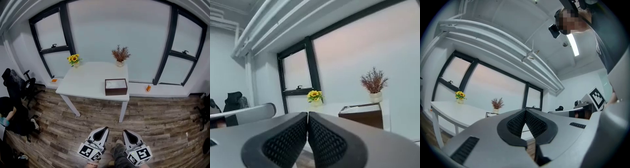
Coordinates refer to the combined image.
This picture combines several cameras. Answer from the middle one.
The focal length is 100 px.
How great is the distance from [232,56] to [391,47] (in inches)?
133.66

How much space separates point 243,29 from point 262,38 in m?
1.096

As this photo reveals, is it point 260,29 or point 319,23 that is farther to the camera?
point 260,29

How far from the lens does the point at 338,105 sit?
3.416 ft

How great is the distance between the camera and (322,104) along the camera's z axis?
121.5 centimetres

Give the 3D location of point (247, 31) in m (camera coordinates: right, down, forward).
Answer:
(-1.139, -0.848, 1.394)

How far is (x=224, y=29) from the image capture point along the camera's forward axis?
203.3cm

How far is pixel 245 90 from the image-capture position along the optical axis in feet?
8.196

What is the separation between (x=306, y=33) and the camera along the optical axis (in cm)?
152.7

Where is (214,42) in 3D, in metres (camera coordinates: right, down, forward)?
(-2.615, -0.934, 1.861)

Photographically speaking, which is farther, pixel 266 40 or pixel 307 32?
pixel 266 40

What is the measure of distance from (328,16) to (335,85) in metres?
0.976

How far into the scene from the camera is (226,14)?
5.941ft

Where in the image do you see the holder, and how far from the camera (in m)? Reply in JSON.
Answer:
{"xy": [366, 113], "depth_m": 0.457}

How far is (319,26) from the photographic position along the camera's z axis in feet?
4.495

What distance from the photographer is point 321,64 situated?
5.420 ft

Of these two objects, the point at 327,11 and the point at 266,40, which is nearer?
the point at 327,11

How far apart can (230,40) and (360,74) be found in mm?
3266
